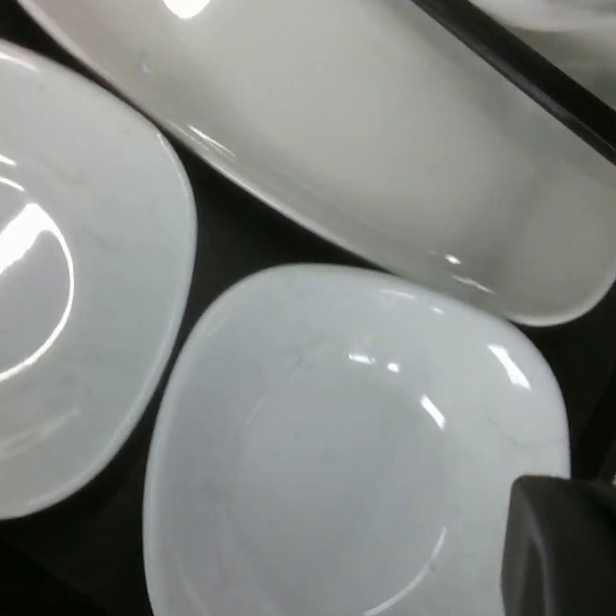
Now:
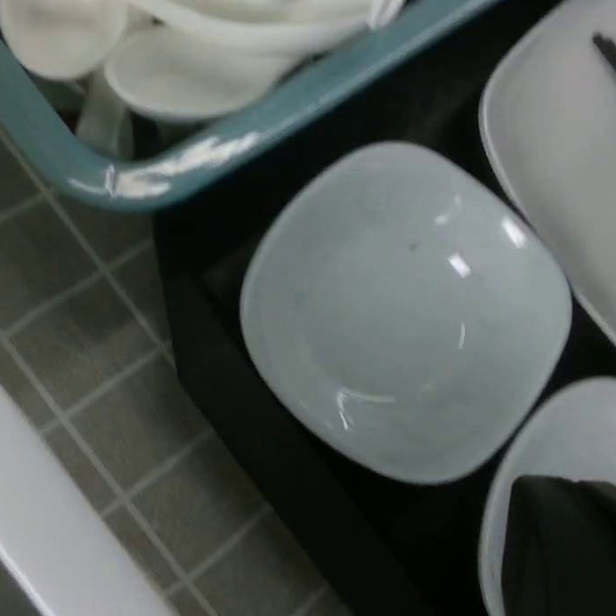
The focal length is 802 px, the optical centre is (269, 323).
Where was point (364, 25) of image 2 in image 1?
out of view
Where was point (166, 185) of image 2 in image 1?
out of view
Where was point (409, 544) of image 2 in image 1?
[76, 573]
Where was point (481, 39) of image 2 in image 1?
out of view
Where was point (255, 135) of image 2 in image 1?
out of view
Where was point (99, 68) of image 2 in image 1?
out of view
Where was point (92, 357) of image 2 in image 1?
out of view
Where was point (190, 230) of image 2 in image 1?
out of view
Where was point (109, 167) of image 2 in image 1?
out of view
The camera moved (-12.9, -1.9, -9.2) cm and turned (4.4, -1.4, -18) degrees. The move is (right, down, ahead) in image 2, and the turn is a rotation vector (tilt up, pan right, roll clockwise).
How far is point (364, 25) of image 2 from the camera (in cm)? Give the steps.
Same point in image 1: out of view, so can't triangulate
Depth ≈ 26.8 cm
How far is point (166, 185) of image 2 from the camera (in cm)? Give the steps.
Same point in image 1: out of view, so can't triangulate
Depth ≈ 23.4 cm
